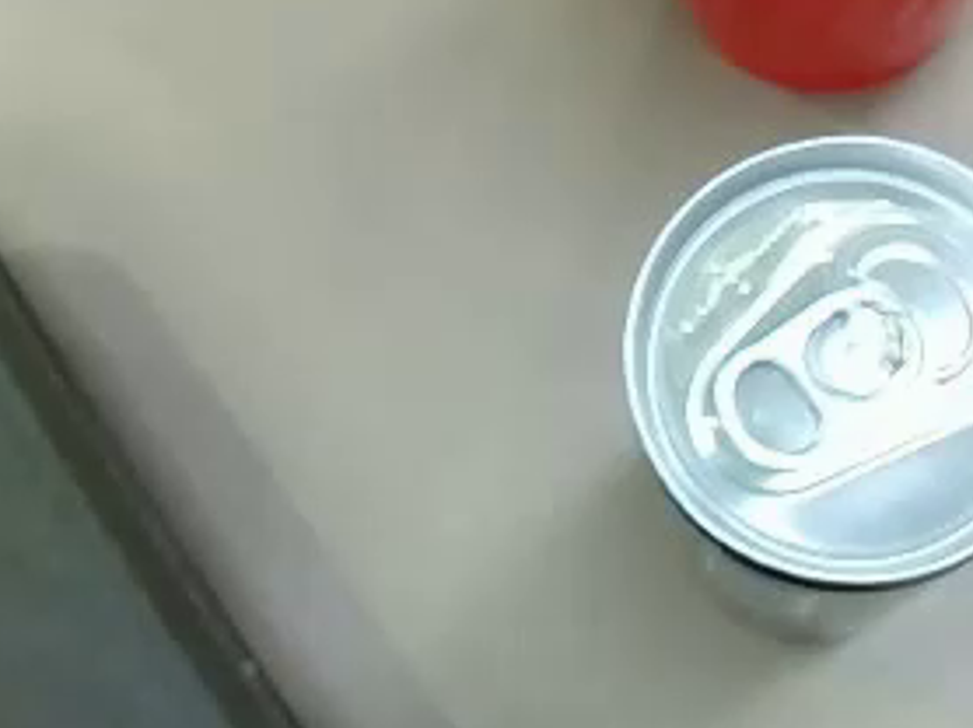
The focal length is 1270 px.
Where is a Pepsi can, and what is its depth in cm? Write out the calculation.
Pixel: (855, 379)
Opposite edges: (739, 162), (964, 561)
Size in pixels = √((964 - 739)² + (561 - 162)²) = 458 px
True size ≈ 5.0 cm
Depth = focal length × true size / size in pixels = 1270 × 5.0 / 458 = 13.9 cm
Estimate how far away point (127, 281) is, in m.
0.27
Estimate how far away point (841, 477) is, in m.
0.13
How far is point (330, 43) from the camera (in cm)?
27.8
